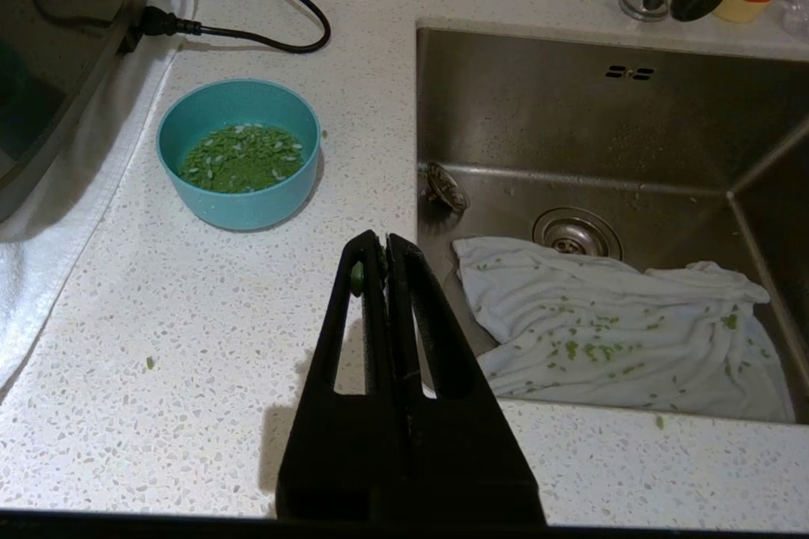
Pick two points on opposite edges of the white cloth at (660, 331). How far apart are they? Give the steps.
Real size ≈ 31.6 cm
Opposite edges: (473, 313), (771, 342)
Size in pixels = √((771 - 473)² + (342 - 313)²) = 299 px
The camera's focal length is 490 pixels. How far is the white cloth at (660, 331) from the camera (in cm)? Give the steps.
Depth = focal length · real size / size in pixels = 490 · 31.6 / 299 = 51.8 cm
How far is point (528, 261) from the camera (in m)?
0.525
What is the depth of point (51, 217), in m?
0.313
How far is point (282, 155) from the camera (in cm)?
35.1
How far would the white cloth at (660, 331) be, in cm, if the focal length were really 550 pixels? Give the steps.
Depth = focal length · real size / size in pixels = 550 · 31.6 / 299 = 58.1 cm
